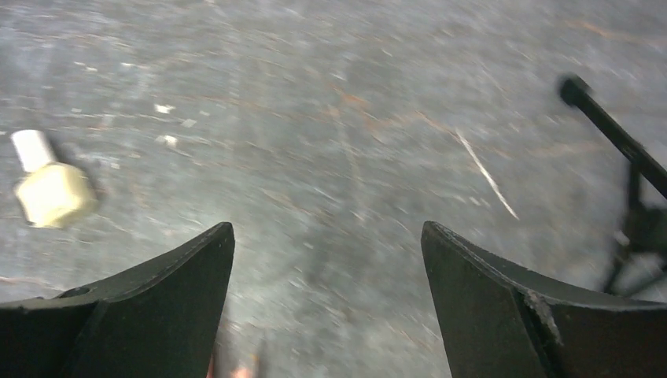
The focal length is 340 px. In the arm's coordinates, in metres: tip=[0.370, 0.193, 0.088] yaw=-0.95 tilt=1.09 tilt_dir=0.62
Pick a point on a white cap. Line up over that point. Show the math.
White cap: pixel (31, 145)
Where the gripper would land: (330, 239)
Gap right in the image ≈ -0.199 m
Gap up in the image ≈ 0.061 m
Image right, in the arm's axes = (cos(yaw), sin(yaw)) = (cos(-0.95), sin(-0.95)) = (0.582, -0.813)
Image up, in the arm's axes = (-sin(yaw), cos(yaw)) = (0.813, 0.582)
Move = gap right × image right + gap up × image up = -0.199 × (0.582, -0.813) + 0.061 × (0.813, 0.582) = (-0.066, 0.197) m
New position = tip + move = (0.370, 0.193) + (-0.066, 0.197) = (0.304, 0.390) m
Distance to move = √((-0.066)² + 0.197²) = 0.208 m
Lined up already (within 0.02 m)? 0.208 ≥ 0.02, so no
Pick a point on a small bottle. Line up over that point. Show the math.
Small bottle: pixel (54, 192)
Where the gripper would land: (330, 239)
Gap right in the image ≈ -0.177 m
Gap up in the image ≈ 0.029 m
Image right, in the arm's axes = (cos(yaw), sin(yaw)) = (cos(-0.95), sin(-0.95)) = (0.582, -0.813)
Image up, in the arm's axes = (-sin(yaw), cos(yaw)) = (0.813, 0.582)
Move = gap right × image right + gap up × image up = -0.177 × (0.582, -0.813) + 0.029 × (0.813, 0.582) = (-0.079, 0.161) m
New position = tip + move = (0.370, 0.193) + (-0.079, 0.161) = (0.291, 0.354) m
Distance to move = √((-0.079)² + 0.161²) = 0.179 m
Lined up already (within 0.02 m)? 0.179 ≥ 0.02, so no
